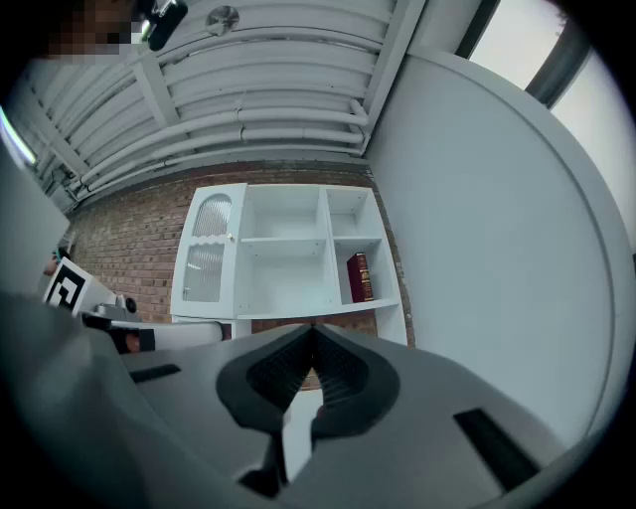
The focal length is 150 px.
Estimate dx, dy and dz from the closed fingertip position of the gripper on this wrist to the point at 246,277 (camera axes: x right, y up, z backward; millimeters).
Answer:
(-338, -69, -578)

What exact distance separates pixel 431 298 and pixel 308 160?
1.462 metres

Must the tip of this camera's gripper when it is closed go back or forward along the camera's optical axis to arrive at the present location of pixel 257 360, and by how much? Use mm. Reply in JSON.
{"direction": "back", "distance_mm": 51}

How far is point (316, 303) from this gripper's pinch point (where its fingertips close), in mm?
717

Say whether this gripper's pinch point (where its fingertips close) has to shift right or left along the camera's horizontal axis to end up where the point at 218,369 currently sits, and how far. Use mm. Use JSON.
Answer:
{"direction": "left", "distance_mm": 32}

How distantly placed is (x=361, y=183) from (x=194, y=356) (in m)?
1.446

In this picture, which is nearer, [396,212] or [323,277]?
[323,277]

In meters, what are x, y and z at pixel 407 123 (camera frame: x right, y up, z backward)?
(0.617, 0.886, -0.748)

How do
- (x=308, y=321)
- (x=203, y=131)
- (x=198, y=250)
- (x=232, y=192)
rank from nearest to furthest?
(x=198, y=250), (x=232, y=192), (x=308, y=321), (x=203, y=131)

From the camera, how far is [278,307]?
2.465ft

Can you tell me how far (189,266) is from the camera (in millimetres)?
521

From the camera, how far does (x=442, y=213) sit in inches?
25.71

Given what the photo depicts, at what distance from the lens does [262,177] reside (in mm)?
1142

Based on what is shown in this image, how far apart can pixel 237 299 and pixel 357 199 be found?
0.824 m

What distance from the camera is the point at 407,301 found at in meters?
0.927

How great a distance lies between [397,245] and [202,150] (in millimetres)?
1915

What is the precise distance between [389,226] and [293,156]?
1061 millimetres

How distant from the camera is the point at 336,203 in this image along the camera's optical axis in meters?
0.884

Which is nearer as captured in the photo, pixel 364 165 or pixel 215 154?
pixel 215 154

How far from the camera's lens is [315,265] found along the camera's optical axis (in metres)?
0.860

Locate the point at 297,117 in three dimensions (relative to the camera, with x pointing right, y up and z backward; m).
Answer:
(-0.145, 0.960, -0.850)

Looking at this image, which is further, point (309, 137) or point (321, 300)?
point (309, 137)

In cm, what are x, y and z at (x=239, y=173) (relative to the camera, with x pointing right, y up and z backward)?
(-68.0, 69.1, -113.5)

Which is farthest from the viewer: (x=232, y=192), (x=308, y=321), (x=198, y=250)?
(x=308, y=321)

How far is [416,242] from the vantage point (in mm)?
872

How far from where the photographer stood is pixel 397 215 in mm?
1046

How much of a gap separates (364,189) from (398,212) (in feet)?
1.324
